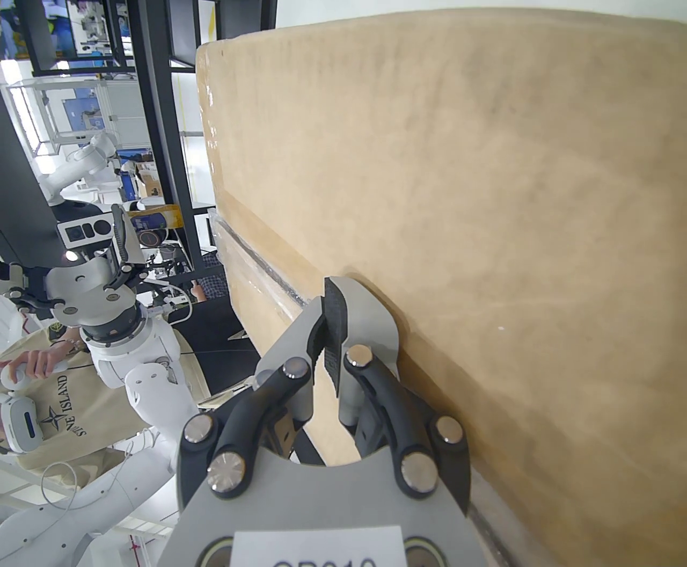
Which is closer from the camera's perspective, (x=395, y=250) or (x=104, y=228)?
(x=395, y=250)

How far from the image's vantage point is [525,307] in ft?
0.20

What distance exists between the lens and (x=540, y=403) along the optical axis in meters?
0.07

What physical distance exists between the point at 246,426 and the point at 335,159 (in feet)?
0.30

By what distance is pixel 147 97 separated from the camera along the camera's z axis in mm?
572

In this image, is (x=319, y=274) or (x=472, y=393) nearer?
(x=472, y=393)

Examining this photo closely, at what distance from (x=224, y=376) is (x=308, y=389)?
82.0 cm

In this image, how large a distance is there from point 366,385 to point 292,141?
105 millimetres

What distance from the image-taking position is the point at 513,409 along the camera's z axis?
71mm

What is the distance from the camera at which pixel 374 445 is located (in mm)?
74

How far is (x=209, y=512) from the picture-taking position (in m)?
0.05

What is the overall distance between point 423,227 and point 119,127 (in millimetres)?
3426

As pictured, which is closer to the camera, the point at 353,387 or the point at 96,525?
the point at 353,387

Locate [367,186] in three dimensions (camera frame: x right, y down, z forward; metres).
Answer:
(0.013, -0.035, 0.091)

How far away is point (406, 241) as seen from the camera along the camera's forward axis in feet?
0.28

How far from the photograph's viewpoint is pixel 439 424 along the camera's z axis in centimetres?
6.9

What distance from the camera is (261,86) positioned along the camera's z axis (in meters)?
0.12

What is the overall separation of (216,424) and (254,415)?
1.1 centimetres

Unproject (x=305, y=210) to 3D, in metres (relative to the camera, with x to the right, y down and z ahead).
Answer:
(-0.013, -0.035, 0.124)

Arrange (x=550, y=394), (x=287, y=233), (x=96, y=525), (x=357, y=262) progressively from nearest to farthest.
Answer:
1. (x=550, y=394)
2. (x=357, y=262)
3. (x=287, y=233)
4. (x=96, y=525)

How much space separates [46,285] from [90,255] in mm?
82

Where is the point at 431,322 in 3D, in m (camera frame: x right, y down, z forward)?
(0.034, 0.013, 0.087)

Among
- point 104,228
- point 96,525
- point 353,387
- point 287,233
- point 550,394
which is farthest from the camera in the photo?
point 96,525
